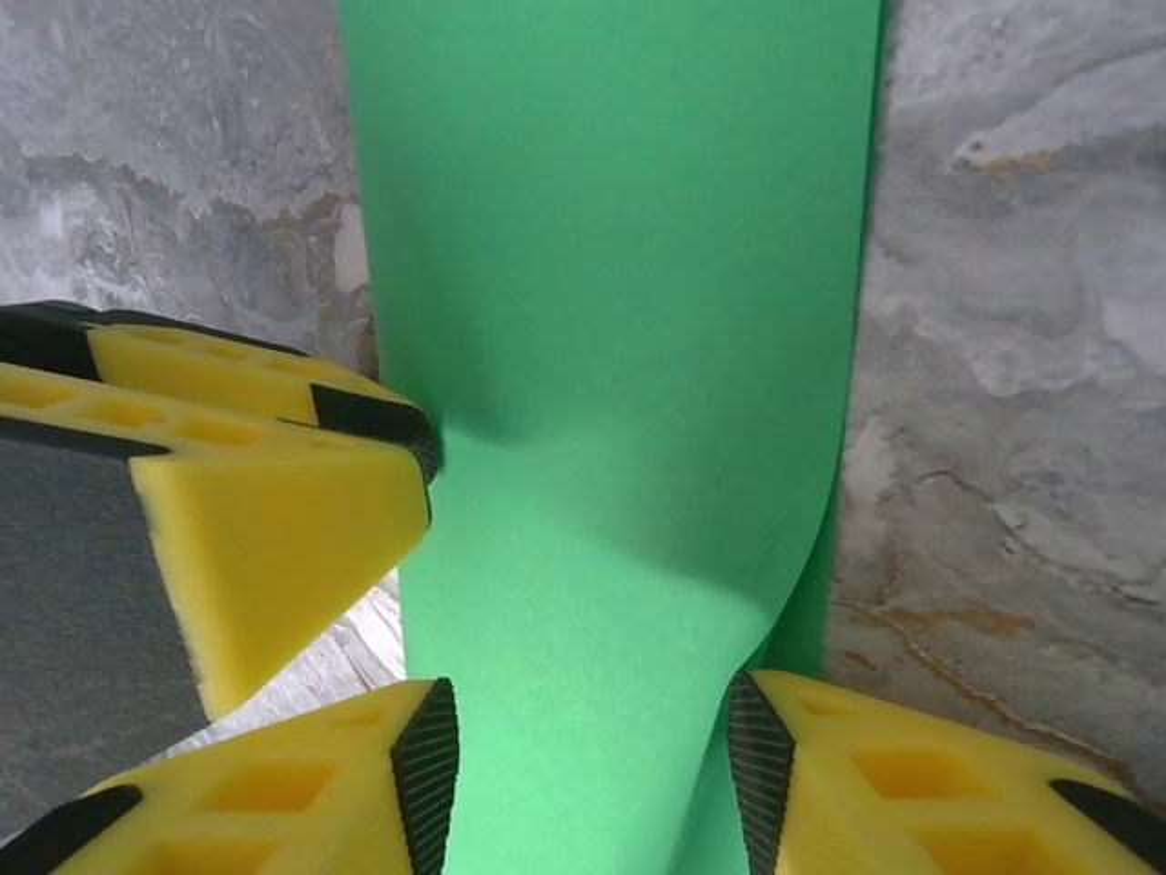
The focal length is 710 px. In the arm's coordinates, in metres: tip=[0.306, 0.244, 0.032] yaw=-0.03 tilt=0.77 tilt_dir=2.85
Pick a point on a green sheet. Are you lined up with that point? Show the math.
Green sheet: at (613, 190)
Where the gripper would land if lowered straight down: (681, 647)
Error right in the picture ≈ -0.010 m
Error up in the picture ≈ 0.066 m
Picture right, in the arm's axes = (cos(yaw), sin(yaw)) = (cos(-0.03), sin(-0.03)) = (1.000, -0.030)
Picture up, in the arm's axes = (-sin(yaw), cos(yaw)) = (0.030, 1.000)
Move = error right * picture right + error up * picture up = -0.010 * (1.000, -0.030) + 0.066 * (0.030, 1.000) = (-0.008, 0.066) m
Target = tip + move = (0.306, 0.244) + (-0.008, 0.066) = (0.298, 0.310) m
Distance to move = sqrt((-0.008)^2 + 0.066^2) = 0.066 m
Lined up (within 0.02 m)? 0.066 >= 0.02, so no
